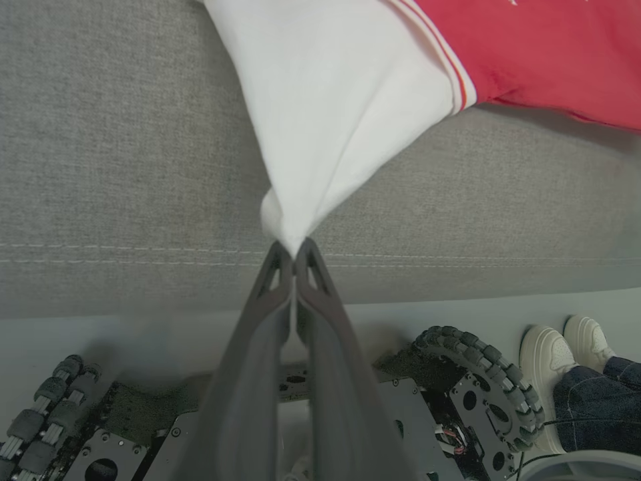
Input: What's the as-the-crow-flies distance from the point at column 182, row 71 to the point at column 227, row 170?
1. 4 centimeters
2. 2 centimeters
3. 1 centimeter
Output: 1
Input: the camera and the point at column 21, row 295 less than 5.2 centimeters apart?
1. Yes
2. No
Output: 2
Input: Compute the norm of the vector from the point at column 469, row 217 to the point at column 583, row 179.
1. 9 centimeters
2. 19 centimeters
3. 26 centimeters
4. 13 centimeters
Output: 4
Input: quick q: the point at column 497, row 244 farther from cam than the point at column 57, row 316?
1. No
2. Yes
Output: 2
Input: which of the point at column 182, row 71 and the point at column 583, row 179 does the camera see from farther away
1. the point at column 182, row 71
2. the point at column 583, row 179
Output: 2
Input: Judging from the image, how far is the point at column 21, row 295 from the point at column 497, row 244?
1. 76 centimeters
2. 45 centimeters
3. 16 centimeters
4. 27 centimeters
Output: 4
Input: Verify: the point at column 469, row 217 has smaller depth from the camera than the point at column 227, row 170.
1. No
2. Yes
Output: 1
